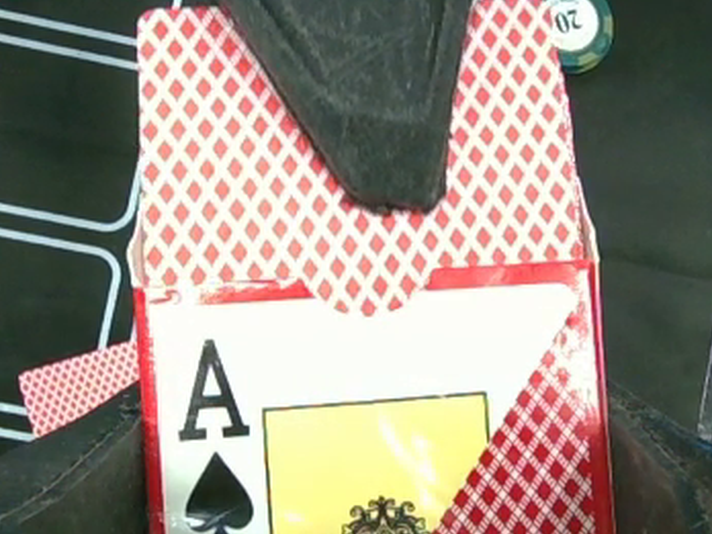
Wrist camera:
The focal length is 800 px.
[request] camera to the point at [183, 473] distance pls
Answer in a sentence.
[reply] Seen from the camera, the point at [183, 473] lies at a depth of 106 mm.
[request] please estimate depth for the point at [193, 70]
Answer in a sentence.
[reply] Seen from the camera, the point at [193, 70] lies at a depth of 114 mm.
[request] What's the 3D distance the point at [271, 365] to the point at [183, 473]? Answer in a sentence.
[reply] In the real scene, the point at [271, 365] and the point at [183, 473] are separated by 18 mm, point to point.
[request] I need the actual distance from the point at [193, 185] to the point at [193, 70], not the on-screen one. Answer in a sentence.
[reply] The point at [193, 185] and the point at [193, 70] sit about 16 mm from each other.
[request] What's the depth of the point at [430, 140] in this frame? Answer in a sentence.
[reply] The image puts the point at [430, 140] at a depth of 110 mm.
[request] What's the depth to the point at [193, 185]? Answer in a sentence.
[reply] The point at [193, 185] sits 112 mm from the camera.
